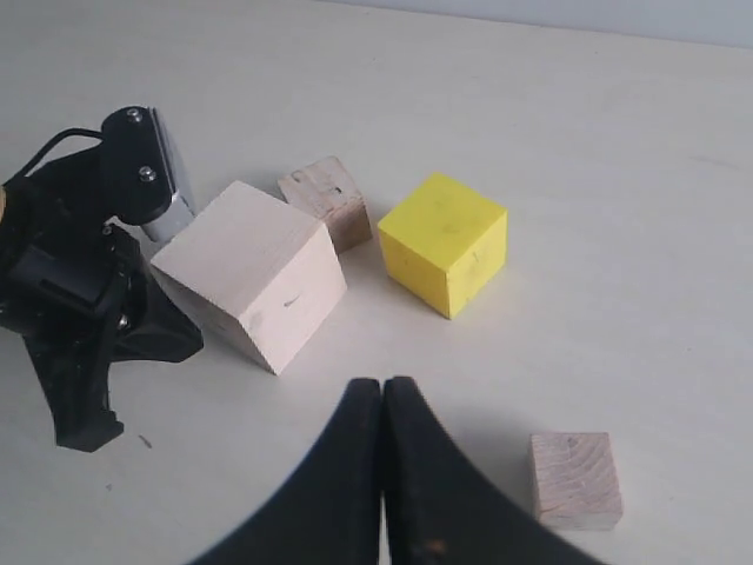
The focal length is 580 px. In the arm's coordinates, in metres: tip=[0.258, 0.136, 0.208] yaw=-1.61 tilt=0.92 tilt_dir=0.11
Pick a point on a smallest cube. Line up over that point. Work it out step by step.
Smallest cube: pixel (577, 487)
Spot straight below the gripper: (448, 546)
Offset right in the image ≈ 0.065 m
Offset up in the image ≈ 0.022 m
Image right, in the arm's axes = (cos(yaw), sin(yaw)) = (cos(-1.61), sin(-1.61)) = (-0.039, -0.999)
Image up, in the arm's axes = (-sin(yaw), cos(yaw)) = (0.999, -0.039)
Move = offset right * image right + offset up * image up = 0.065 * (-0.039, -0.999) + 0.022 * (0.999, -0.039) = (0.019, -0.066) m
Goal = tip + move = (0.258, 0.136) + (0.019, -0.066) = (0.277, 0.070) m
Distance to move = sqrt(0.019^2 + (-0.066)^2) = 0.069 m
Already lined up (within 0.02 m)? 0.069 >= 0.02, so no
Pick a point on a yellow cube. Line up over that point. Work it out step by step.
Yellow cube: pixel (442, 238)
Spot straight below the gripper: (448, 546)
Offset right in the image ≈ 0.009 m
Offset up in the image ≈ 0.166 m
Image right, in the arm's axes = (cos(yaw), sin(yaw)) = (cos(-1.61), sin(-1.61)) = (-0.039, -0.999)
Image up, in the arm's axes = (-sin(yaw), cos(yaw)) = (0.999, -0.039)
Move = offset right * image right + offset up * image up = 0.009 * (-0.039, -0.999) + 0.166 * (0.999, -0.039) = (0.165, -0.015) m
Goal = tip + move = (0.258, 0.136) + (0.165, -0.015) = (0.423, 0.121) m
Distance to move = sqrt(0.165^2 + (-0.015)^2) = 0.166 m
Already lined up (within 0.02 m)? 0.166 >= 0.02, so no
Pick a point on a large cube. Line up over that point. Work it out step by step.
Large cube: pixel (254, 271)
Spot straight below the gripper: (448, 546)
Offset right in the image ≈ -0.103 m
Offset up in the image ≈ 0.141 m
Image right, in the arm's axes = (cos(yaw), sin(yaw)) = (cos(-1.61), sin(-1.61)) = (-0.039, -0.999)
Image up, in the arm's axes = (-sin(yaw), cos(yaw)) = (0.999, -0.039)
Move = offset right * image right + offset up * image up = -0.103 * (-0.039, -0.999) + 0.141 * (0.999, -0.039) = (0.145, 0.097) m
Goal = tip + move = (0.258, 0.136) + (0.145, 0.097) = (0.403, 0.233) m
Distance to move = sqrt(0.145^2 + 0.097^2) = 0.174 m
Already lined up (within 0.02 m)? 0.174 >= 0.02, so no
